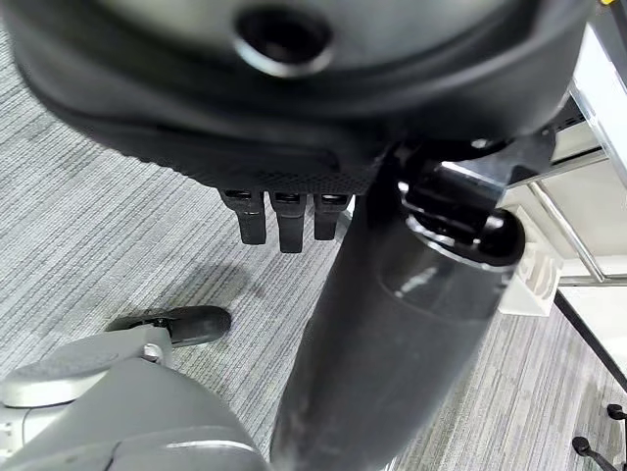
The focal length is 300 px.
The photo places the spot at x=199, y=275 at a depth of 59 centimeters.
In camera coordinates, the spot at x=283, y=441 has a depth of 12 centimeters.
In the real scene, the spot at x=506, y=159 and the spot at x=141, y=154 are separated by 7 centimeters, point to point.
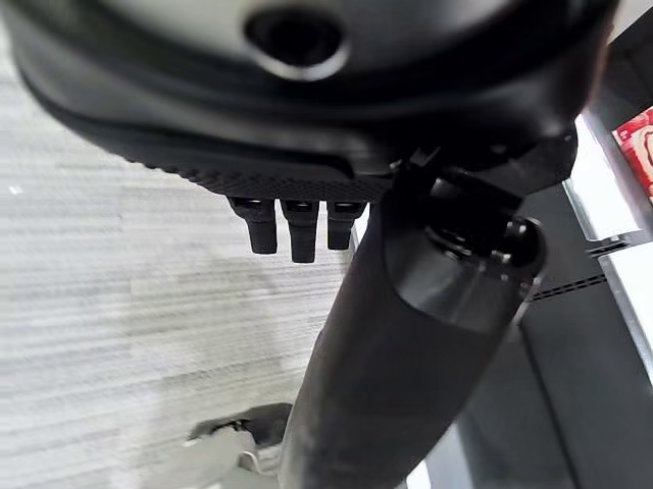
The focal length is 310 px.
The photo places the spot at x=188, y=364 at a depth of 59 centimeters.
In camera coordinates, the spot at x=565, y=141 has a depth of 7 centimeters.
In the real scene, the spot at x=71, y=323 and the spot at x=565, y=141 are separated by 74 centimeters, point to point.
